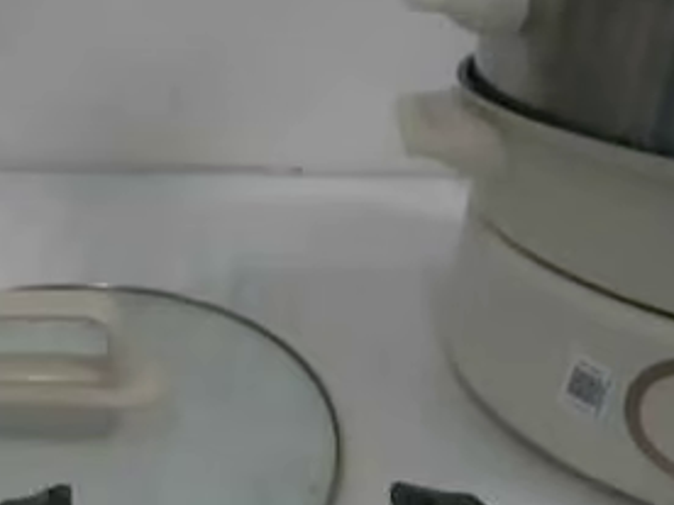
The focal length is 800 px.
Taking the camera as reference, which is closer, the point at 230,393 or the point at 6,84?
the point at 230,393

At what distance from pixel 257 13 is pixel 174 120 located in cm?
11.2

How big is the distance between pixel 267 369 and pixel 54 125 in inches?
14.73

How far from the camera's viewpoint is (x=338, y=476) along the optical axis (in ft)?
1.16

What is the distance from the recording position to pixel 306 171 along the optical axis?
2.365 ft

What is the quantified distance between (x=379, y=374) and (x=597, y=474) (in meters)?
0.12

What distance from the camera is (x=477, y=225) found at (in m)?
0.40

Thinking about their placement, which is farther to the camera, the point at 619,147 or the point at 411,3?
the point at 411,3

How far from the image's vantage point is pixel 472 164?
1.197 ft

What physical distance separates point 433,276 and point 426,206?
12.8 centimetres

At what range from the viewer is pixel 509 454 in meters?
0.38

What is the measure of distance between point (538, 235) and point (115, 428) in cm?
20.6

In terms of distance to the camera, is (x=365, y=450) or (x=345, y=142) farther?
(x=345, y=142)

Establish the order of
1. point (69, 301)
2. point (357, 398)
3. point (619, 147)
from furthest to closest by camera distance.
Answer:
point (357, 398)
point (69, 301)
point (619, 147)

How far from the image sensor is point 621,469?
0.34m

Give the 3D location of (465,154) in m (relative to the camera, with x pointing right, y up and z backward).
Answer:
(0.053, 0.041, -0.365)

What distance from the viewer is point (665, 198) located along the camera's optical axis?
11.73 inches

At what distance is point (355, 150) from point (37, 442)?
0.43 metres

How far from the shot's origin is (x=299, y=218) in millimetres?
629

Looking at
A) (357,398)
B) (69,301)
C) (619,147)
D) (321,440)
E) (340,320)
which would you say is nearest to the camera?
(619,147)

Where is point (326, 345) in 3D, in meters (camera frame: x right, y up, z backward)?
(-0.007, -0.053, -0.456)

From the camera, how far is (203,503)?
1.070 ft

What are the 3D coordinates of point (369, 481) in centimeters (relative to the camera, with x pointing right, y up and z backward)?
(1.4, -10.1, -35.3)
